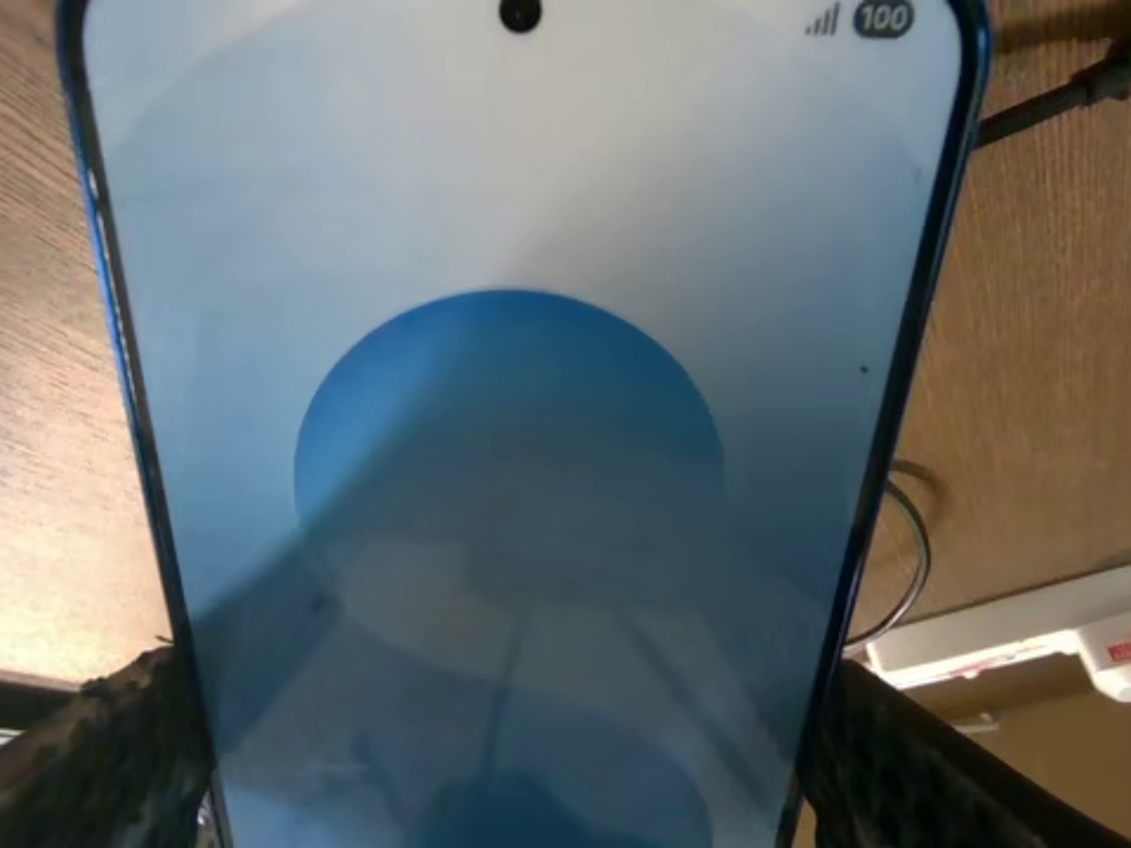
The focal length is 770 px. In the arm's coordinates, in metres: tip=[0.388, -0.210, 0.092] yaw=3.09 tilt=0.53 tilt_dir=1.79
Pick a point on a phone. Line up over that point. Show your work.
Phone: at (524, 425)
Going straight down, the gripper lands at: (514, 696)
Gap right in the picture ≈ 0.003 m
Gap up in the picture ≈ 0.037 m
Picture right, in the arm's axes = (cos(yaw), sin(yaw)) = (cos(3.09), sin(3.09)) = (-0.999, 0.052)
Picture up, in the arm's axes = (-sin(yaw), cos(yaw)) = (-0.052, -0.999)
Move = gap right · picture right + gap up · picture up = 0.003 · (-0.999, 0.052) + 0.037 · (-0.052, -0.999) = (-0.005, -0.037) m
Goal = tip + move = (0.388, -0.210) + (-0.005, -0.037) = (0.383, -0.247) m
Length of the move = √((-0.005)² + (-0.037)²) = 0.037 m
Lined up before the move (within 0.02 m)? 0.037 ≥ 0.02, so no
